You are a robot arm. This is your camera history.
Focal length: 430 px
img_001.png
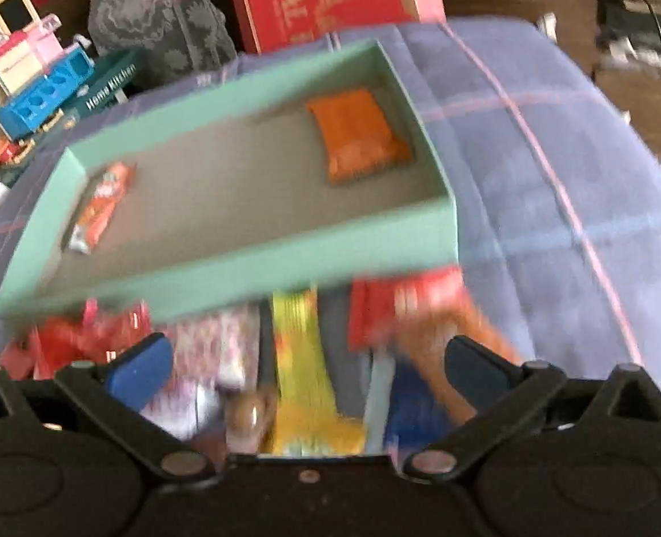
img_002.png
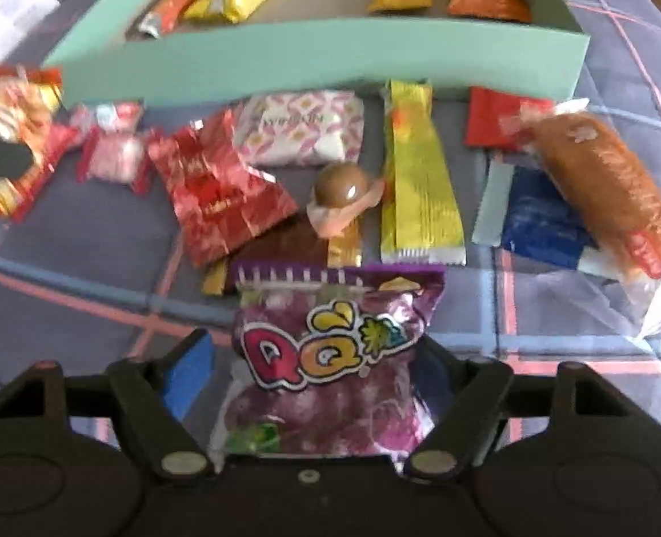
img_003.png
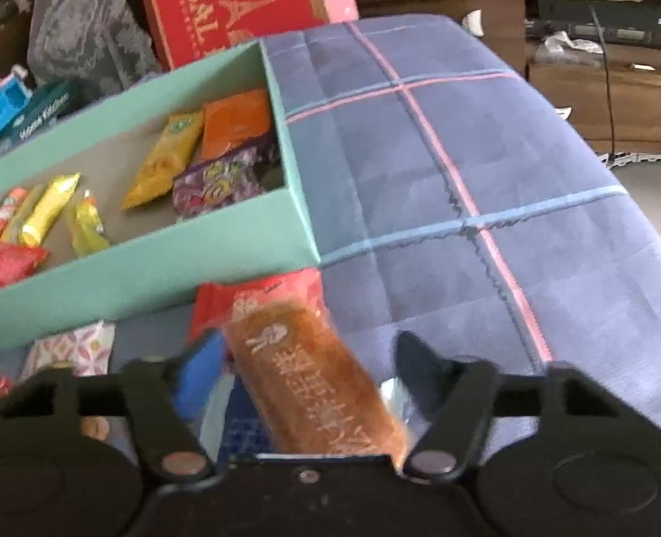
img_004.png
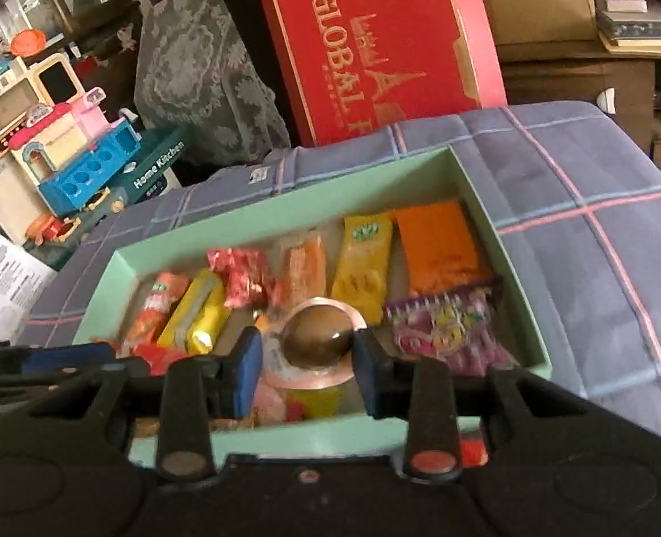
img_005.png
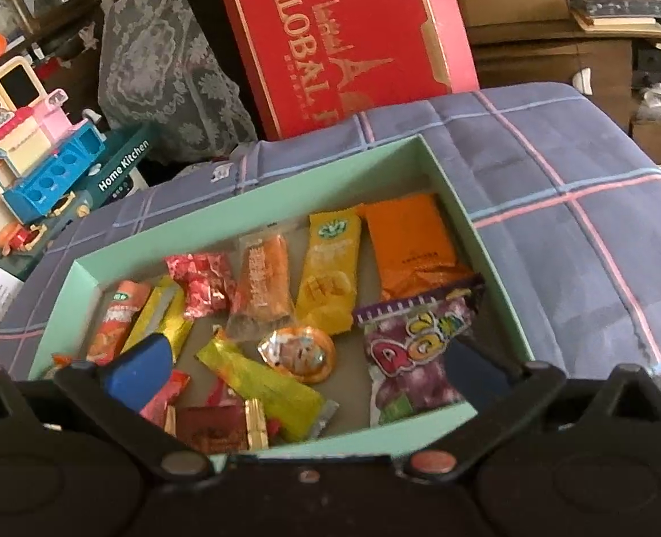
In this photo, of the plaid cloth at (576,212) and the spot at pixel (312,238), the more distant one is the spot at pixel (312,238).
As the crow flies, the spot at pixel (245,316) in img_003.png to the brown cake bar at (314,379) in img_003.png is 5cm.
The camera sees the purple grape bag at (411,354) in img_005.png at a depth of 25cm.
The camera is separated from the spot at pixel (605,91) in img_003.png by 63cm.
